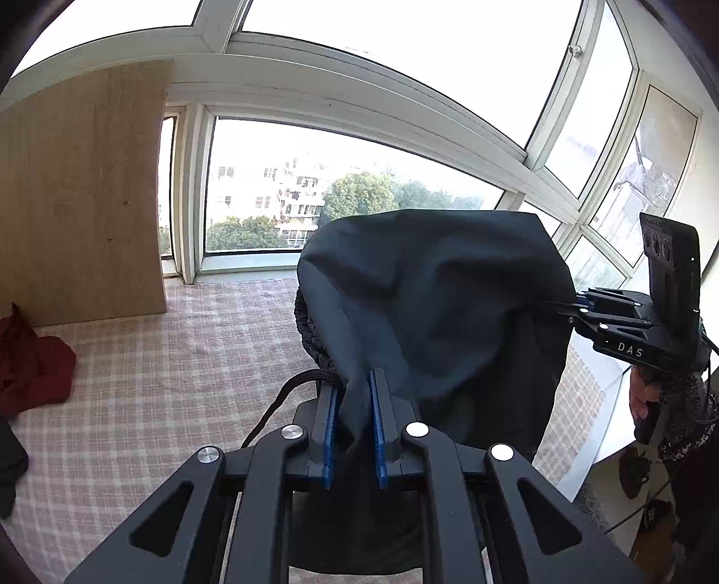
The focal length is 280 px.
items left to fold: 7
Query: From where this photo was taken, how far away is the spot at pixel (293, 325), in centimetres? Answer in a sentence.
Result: That's 45.4 cm.
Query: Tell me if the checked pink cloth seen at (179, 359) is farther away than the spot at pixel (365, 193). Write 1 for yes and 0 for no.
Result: 0
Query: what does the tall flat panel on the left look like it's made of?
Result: Wood, maybe plywood
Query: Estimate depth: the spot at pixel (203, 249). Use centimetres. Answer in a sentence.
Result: It's about 47.0 cm away.
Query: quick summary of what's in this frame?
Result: A gripper holds up a dark fabric item with a cord over a checked cloth surface by some windows, while a second handheld gripper marked DAS grips it from the right.
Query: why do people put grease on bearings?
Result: It cuts friction and wear between the moving parts and helps keep out dirt and moisture.
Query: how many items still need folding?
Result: 7 items
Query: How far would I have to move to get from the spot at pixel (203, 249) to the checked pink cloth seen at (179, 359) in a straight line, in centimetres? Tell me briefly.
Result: approx 23.3 cm
